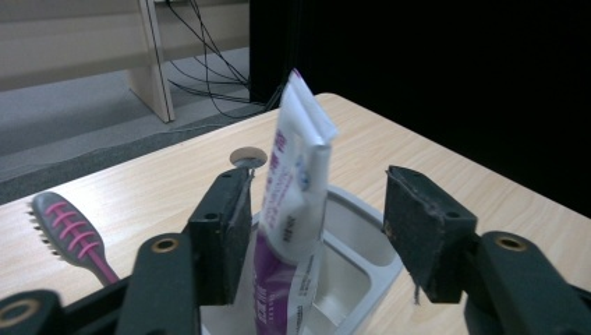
Which of the spot at x=552, y=222 or the toothpaste tube at x=293, y=203 is the shorter distance from the camera?
A) the spot at x=552, y=222 B) the toothpaste tube at x=293, y=203
B
What's the depth to the spot at x=114, y=196?
A) 154 millimeters B) 328 millimeters
B
What distance separates the spot at x=67, y=272 from the camera?
A) 359 millimeters B) 255 millimeters C) 506 millimeters
B
Of the spot at x=469, y=141 and the spot at x=151, y=117, which lies nearer to the camera?
A) the spot at x=469, y=141 B) the spot at x=151, y=117
A
Determine the distance from the spot at x=67, y=272 to the toothpaste tube at x=293, y=203.
A) 475 millimeters B) 250 millimeters C) 132 millimeters
B
Tell me how far into the scene the spot at x=184, y=39 sits, measured from the camera.
A) 368 millimeters B) 1470 millimeters C) 735 millimeters
B
Guess how far the spot at x=127, y=45 is from the lens.
A) 2205 millimeters B) 1327 millimeters
B
